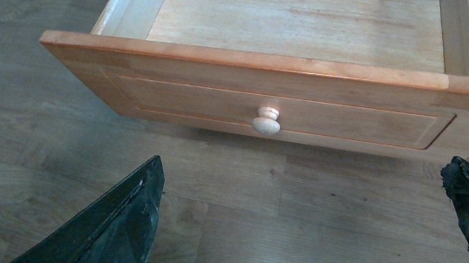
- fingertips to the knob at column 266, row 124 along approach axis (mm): 167
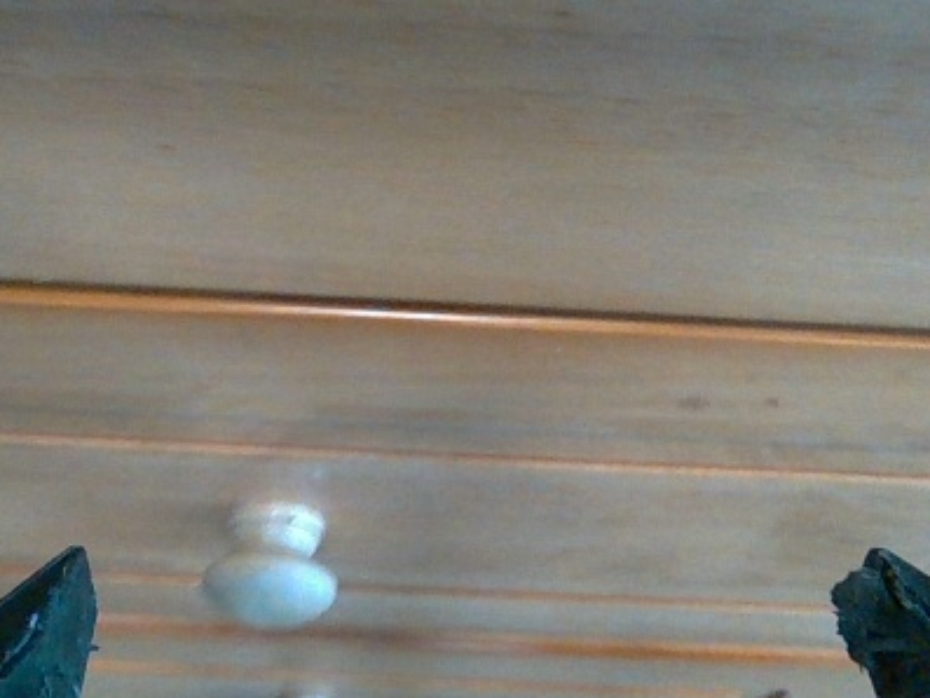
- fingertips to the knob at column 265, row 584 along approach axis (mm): 51
